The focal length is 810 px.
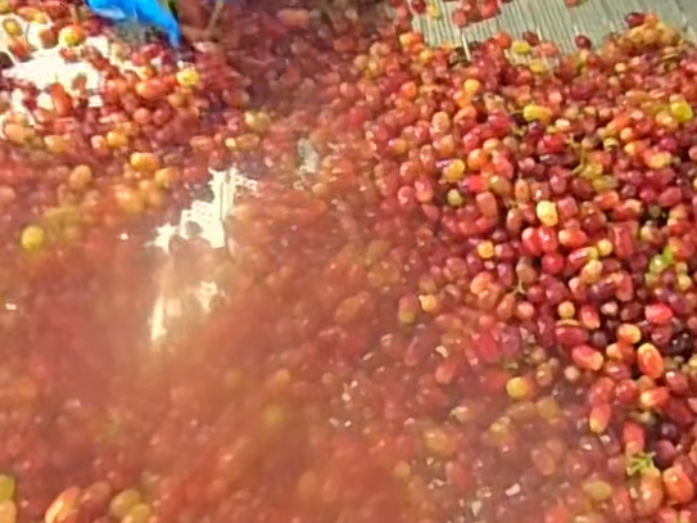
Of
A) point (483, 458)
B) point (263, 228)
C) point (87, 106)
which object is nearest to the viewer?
point (483, 458)

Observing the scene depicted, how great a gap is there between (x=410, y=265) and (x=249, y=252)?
16.3cm

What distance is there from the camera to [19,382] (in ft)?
2.56

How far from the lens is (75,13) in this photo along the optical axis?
114.3cm

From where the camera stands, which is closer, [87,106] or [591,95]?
[591,95]

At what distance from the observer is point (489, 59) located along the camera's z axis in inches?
38.88

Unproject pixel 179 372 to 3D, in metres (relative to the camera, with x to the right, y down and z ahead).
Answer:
(-0.147, 0.098, 0.778)

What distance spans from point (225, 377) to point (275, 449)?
88 mm

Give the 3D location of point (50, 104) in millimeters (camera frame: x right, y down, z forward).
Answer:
(-346, -189, 1035)

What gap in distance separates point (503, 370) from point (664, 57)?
480 millimetres

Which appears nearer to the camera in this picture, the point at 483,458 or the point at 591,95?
the point at 483,458

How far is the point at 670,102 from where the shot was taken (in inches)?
34.14

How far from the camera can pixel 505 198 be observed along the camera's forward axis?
81.1 cm

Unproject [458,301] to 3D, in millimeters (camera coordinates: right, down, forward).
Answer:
(111, 38, 789)

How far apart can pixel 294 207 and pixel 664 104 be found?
424 millimetres

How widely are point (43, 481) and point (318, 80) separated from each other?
0.53 m

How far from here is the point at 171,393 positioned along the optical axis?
30.05 inches

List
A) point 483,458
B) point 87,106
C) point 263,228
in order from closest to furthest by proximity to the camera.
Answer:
point 483,458 < point 263,228 < point 87,106

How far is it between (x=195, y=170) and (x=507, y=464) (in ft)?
1.59

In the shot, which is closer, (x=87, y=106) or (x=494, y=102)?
(x=494, y=102)

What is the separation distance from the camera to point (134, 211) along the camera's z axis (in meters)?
0.91

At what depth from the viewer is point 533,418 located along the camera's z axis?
70.7cm

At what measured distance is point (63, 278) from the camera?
85.4 centimetres
